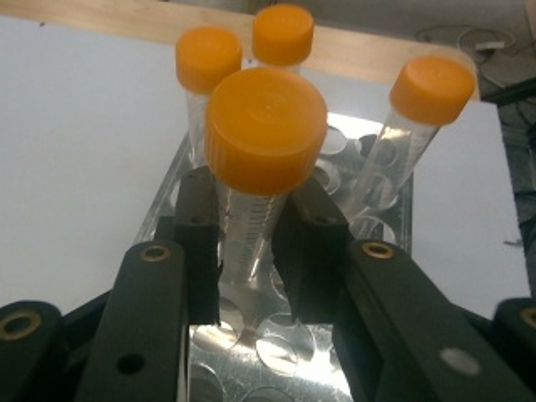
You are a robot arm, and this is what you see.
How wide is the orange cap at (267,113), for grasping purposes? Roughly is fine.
2 centimetres
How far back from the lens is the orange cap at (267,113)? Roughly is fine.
6 centimetres
